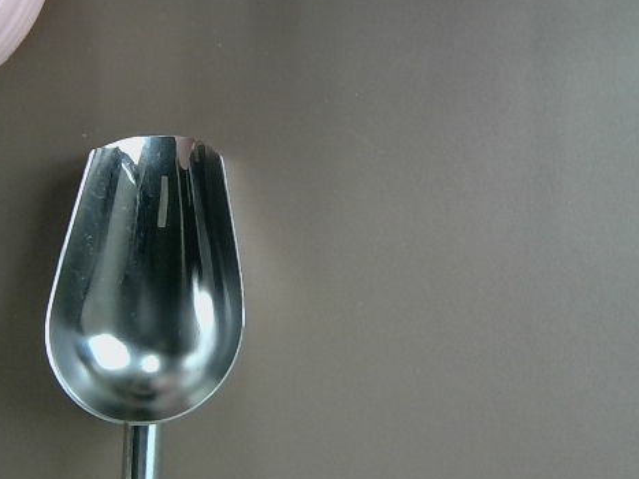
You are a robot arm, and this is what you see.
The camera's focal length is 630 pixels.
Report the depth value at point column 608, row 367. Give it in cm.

Looks like 34.9 cm.

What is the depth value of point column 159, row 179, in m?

Maybe 0.331 m.

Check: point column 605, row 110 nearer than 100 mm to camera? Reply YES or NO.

NO

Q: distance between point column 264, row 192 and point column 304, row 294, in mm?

The distance is about 60 mm.

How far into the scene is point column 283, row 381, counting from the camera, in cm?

It's about 34.9 cm away.

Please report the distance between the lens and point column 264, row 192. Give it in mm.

Estimated at 346 mm.

